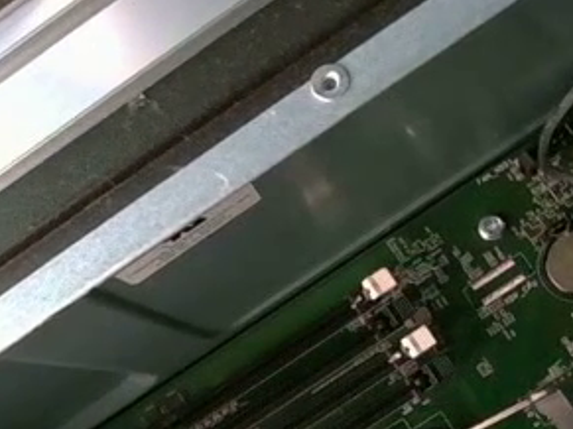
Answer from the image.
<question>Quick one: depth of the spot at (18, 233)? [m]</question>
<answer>~0.103 meters</answer>
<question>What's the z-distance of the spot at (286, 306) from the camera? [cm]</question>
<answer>~24.5 centimeters</answer>
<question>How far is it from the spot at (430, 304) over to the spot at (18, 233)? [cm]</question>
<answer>~16.3 centimeters</answer>
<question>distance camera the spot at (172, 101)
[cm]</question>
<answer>~10.4 centimeters</answer>
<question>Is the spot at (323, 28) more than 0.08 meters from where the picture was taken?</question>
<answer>yep</answer>
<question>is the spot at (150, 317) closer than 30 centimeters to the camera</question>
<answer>yep</answer>
